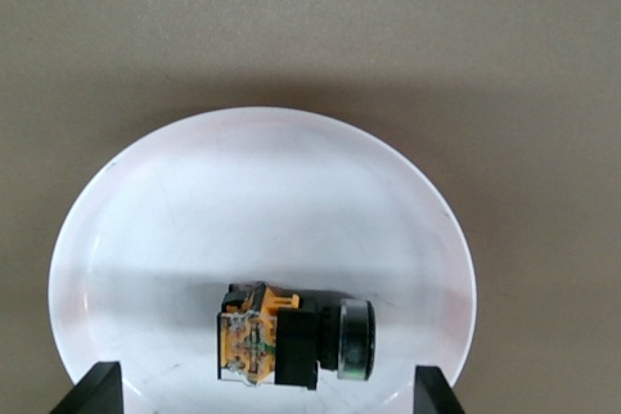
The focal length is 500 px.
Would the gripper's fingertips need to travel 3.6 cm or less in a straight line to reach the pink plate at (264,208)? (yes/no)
no
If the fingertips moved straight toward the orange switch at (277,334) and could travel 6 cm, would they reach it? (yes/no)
yes
